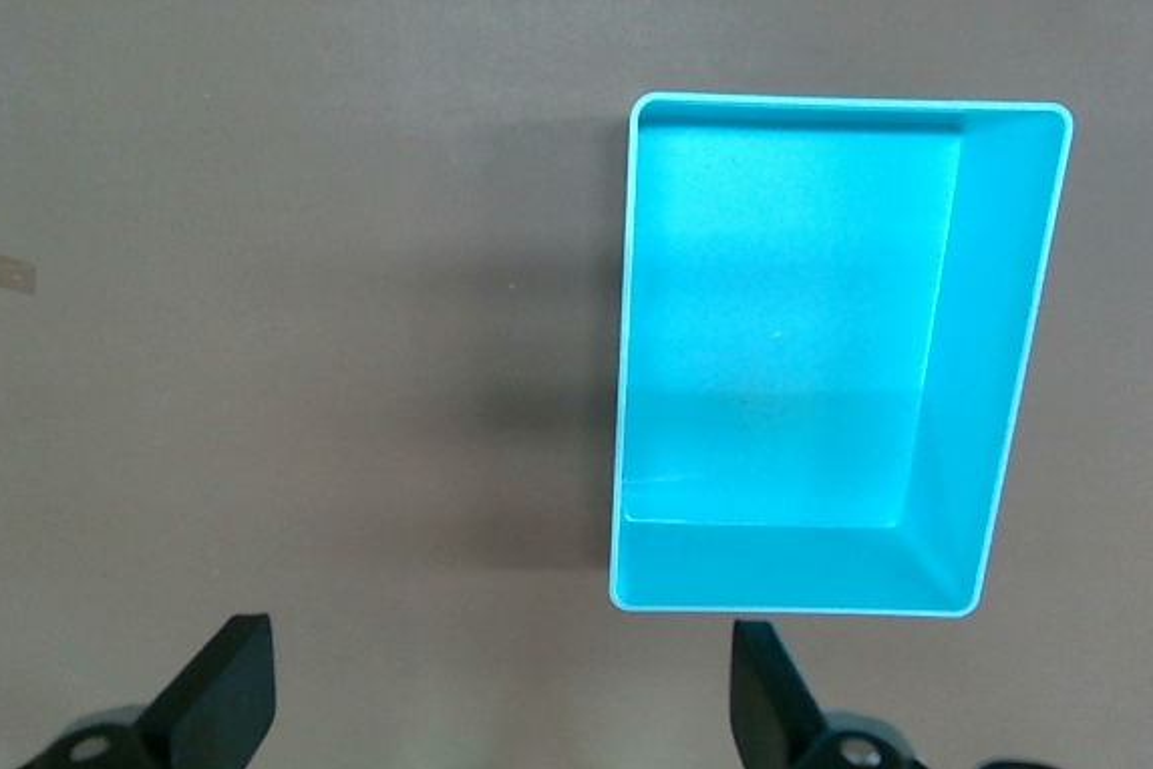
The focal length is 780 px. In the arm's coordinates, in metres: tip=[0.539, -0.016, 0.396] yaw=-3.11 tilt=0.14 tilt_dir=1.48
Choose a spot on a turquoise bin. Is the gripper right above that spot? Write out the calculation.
Turquoise bin: at (836, 256)
Spot straight below the gripper: (550, 298)
Offset right in the picture ≈ 0.199 m
Offset up in the picture ≈ 0.029 m
Picture right, in the arm's axes = (cos(yaw), sin(yaw)) = (cos(-3.11), sin(-3.11)) = (-1.000, -0.032)
Picture up, in the arm's axes = (-sin(yaw), cos(yaw)) = (0.032, -1.000)
Move = offset right × picture right + offset up × picture up = 0.199 × (-1.000, -0.032) + 0.029 × (0.032, -1.000) = (-0.198, -0.035) m
New position = tip + move = (0.539, -0.016) + (-0.198, -0.035) = (0.341, -0.051) m
Length of the move = √((-0.198)² + (-0.035)²) = 0.201 m
Lined up (within 0.02 m)? 0.201 ≥ 0.02, so no
